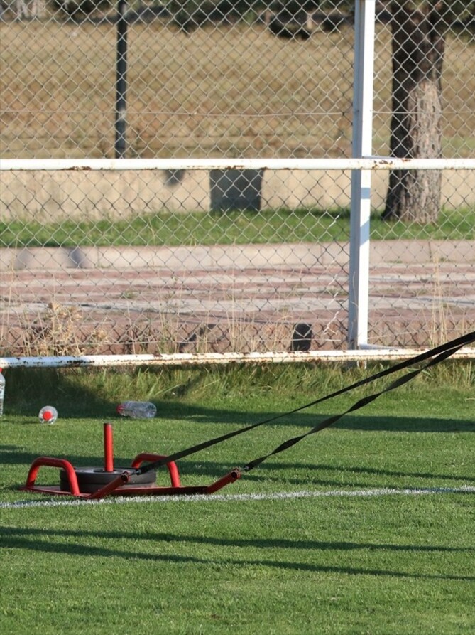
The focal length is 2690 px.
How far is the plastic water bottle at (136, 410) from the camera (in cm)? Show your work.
Opposite edges: (116, 409), (157, 410)
Physical size ~ 25.0 cm
Size in pixels = sqrt((157 - 116)**2 + (410 - 409)**2) = 41 px
Depth = focal length * physical size / size in pixels = 2690 * 25.0 / 41 = 1640.2 cm
